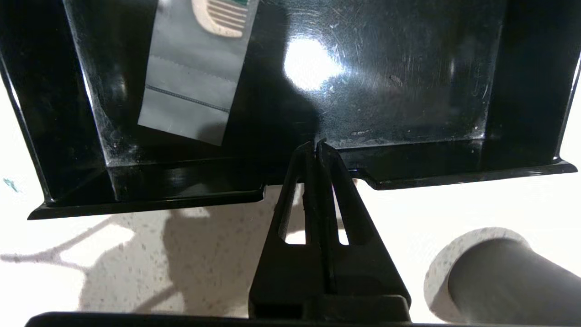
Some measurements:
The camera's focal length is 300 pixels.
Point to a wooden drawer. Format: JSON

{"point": null}

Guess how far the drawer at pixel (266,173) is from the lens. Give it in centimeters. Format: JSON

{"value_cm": 13.7}

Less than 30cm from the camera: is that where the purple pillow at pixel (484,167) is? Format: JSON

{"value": null}

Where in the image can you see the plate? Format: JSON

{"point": null}

